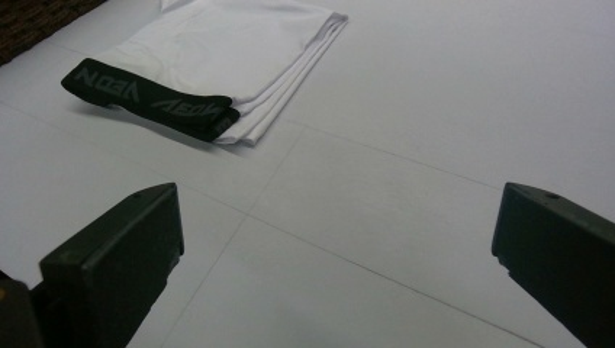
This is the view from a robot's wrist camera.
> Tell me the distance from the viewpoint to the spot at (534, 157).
It's 23.5 centimetres away.
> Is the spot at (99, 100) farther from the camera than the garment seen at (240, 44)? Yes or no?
No.
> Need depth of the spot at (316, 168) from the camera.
It's about 24.4 centimetres away.
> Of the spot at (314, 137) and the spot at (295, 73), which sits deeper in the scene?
That's the spot at (295, 73).
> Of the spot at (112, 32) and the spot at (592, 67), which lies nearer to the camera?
The spot at (592, 67) is closer.
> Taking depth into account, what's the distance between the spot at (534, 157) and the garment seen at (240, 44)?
Roughly 29.2 centimetres.
